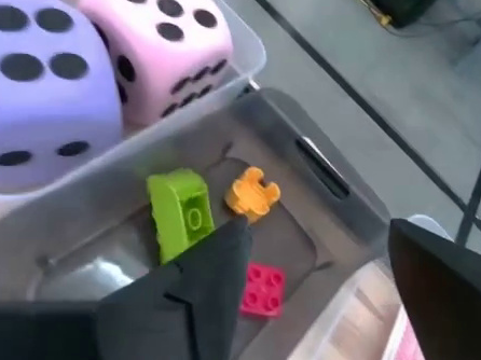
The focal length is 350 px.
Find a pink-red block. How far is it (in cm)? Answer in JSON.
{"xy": [263, 290], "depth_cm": 24.0}
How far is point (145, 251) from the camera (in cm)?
23.2
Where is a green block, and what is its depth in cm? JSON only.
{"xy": [181, 213], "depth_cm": 21.0}
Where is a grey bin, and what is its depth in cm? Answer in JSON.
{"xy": [313, 153], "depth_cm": 26.3}
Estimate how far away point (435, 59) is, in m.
2.608
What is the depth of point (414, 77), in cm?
234.2
